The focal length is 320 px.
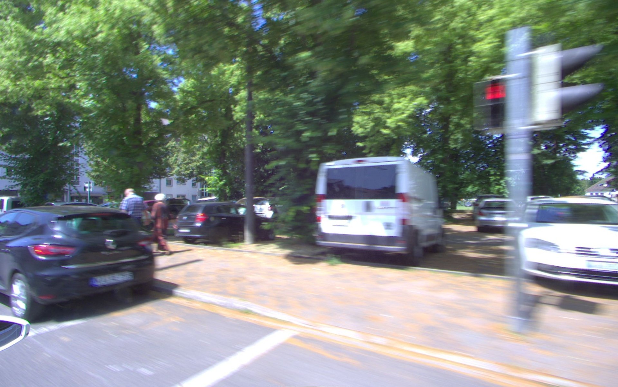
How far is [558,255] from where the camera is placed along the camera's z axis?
185 inches

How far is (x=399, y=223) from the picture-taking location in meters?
6.15

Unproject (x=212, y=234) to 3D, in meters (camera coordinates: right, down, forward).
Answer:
(-3.15, 1.09, 10.27)

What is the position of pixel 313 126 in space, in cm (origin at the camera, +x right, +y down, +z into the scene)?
(10, -160, 722)

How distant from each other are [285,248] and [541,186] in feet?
101

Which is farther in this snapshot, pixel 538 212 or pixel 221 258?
pixel 221 258

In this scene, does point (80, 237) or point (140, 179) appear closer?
point (80, 237)

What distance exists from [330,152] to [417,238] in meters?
2.75

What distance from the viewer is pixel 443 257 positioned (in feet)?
28.0

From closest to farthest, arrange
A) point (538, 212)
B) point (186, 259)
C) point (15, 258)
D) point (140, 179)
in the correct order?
point (15, 258) → point (538, 212) → point (186, 259) → point (140, 179)

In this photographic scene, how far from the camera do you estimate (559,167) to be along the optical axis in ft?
89.8

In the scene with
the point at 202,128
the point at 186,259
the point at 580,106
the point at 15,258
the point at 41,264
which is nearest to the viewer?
the point at 580,106

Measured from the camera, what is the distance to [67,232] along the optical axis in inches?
160

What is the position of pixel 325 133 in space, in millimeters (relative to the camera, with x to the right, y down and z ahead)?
(372, -1455, 7279)

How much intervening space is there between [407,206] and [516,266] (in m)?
3.20

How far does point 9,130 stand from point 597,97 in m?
21.4

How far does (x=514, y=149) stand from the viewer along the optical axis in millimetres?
3514

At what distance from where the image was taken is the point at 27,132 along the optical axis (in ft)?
53.5

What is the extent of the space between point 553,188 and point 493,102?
35868 mm

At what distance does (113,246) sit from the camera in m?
4.47

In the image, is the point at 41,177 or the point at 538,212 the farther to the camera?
the point at 41,177

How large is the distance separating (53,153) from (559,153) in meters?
41.5

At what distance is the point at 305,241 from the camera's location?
8681 millimetres
